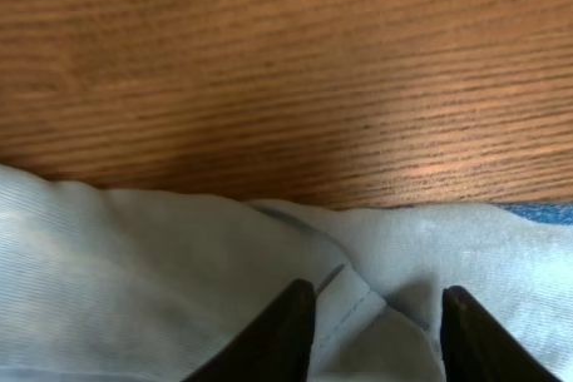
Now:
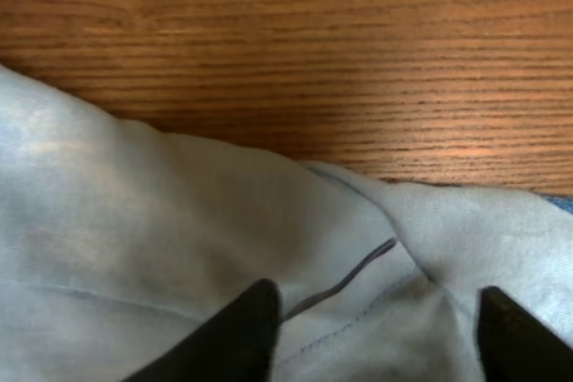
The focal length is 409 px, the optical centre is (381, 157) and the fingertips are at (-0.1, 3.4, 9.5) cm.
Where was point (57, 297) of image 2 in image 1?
out of view
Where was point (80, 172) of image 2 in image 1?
[14, 242]
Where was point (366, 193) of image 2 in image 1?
[315, 225]
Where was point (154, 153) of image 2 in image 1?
[92, 212]
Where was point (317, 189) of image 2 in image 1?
[263, 228]
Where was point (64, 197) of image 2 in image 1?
out of view
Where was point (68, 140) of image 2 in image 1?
out of view
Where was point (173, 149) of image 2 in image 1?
[112, 206]
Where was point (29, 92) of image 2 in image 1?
out of view
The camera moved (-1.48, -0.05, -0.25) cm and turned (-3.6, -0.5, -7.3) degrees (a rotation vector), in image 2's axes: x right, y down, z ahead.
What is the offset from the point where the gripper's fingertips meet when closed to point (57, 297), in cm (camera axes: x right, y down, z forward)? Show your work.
Same point in image 1: out of view, so can't triangulate
Depth ~ 11.0 cm
Right of the camera ~ -8.9 cm
Down from the camera ~ 3.8 cm
From the fingertips = (right, down, depth) - fingertips = (-8.9, 3.8, 11.0) - (-0.1, 3.4, 9.5) = (-8.8, 0.4, 1.5) cm
Would the fingertips close on that exact spot? no
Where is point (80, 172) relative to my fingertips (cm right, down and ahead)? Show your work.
Same point in image 1: (14, 242)
Lens distortion: small
With the camera's turn undone = (14, 242) rotated by (3.6, 0.5, 7.3) degrees = (17, 169)
Disparity in x = 17 - 80 = -63 px
Pixels from centre = 17 - 381 = -364 px
Depth = (focal length * move right - pixels from centre * move ahead) / disparity = (409 * (-1.48) - (-364) * (-0.25)) / (-63) = (-605.32 - 91) / (-63) = -696.32 / (-63) = 11.1 cm
Right of the camera = (x - centre x) * depth / focal length = (80 - 381) * 11.1 / 409 = -8.2 cm
Down from the camera = (y - centre y) * depth / focal length = (172 - 157) * 11.1 / 409 = 0.4 cm
From the fingertips = (right, down, depth) - fingertips = (-8.2, 0.4, 11.1) - (-0.1, 3.4, 9.5) = (-8.1, -3.0, 1.6) cm
Would the fingertips close on that exact spot? no
